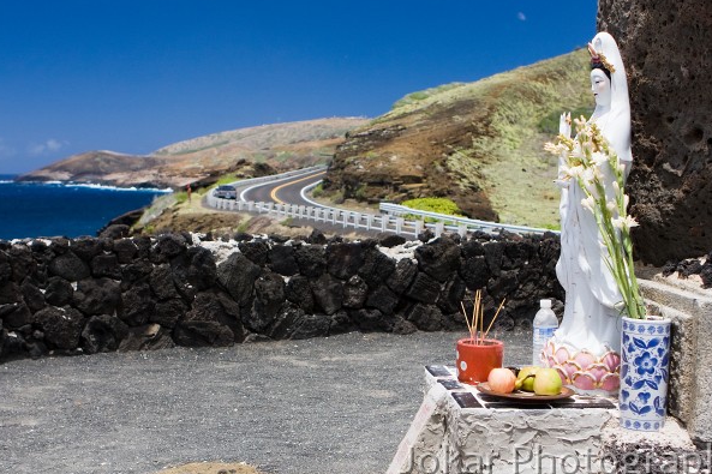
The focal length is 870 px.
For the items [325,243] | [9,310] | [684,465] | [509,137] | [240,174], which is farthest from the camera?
[240,174]

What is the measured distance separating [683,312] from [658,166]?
3.01ft

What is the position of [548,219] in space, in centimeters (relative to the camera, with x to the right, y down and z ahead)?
(665, -63, 3011)

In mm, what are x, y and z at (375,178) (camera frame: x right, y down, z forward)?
(748, -2296, 33775)

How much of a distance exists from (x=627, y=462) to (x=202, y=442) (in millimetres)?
3851

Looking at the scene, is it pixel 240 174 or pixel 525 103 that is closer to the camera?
pixel 525 103

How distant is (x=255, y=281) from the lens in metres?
11.0

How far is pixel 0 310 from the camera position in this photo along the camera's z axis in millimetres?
9747

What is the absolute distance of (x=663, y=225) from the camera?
4654mm

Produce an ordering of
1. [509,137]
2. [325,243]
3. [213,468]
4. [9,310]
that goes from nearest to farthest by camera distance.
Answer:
[213,468]
[9,310]
[325,243]
[509,137]

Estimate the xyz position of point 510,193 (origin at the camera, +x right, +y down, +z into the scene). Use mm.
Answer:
(6068, -1695, 34030)

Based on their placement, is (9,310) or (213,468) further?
(9,310)

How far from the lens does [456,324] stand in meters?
11.9

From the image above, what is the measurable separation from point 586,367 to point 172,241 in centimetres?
698

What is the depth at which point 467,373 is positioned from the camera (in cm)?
466

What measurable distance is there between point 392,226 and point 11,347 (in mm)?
13631

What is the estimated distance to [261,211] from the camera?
29471 millimetres

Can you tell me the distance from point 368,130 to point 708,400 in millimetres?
37621

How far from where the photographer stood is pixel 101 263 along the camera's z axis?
10.3m

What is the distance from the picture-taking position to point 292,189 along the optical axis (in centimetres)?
4314

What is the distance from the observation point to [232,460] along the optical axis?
646cm

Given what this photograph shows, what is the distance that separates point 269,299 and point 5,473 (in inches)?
201

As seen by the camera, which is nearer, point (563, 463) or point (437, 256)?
point (563, 463)
